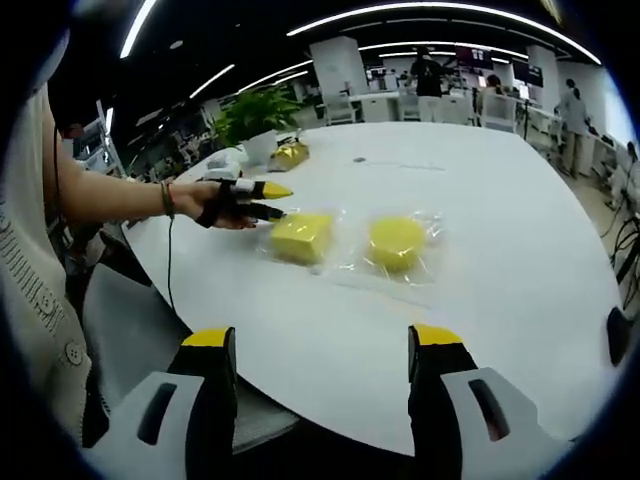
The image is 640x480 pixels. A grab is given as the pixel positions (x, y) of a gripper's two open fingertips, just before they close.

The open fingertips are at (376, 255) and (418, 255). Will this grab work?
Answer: No

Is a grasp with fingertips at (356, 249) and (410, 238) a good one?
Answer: No

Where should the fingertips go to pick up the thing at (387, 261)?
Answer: [[367, 247], [426, 246]]

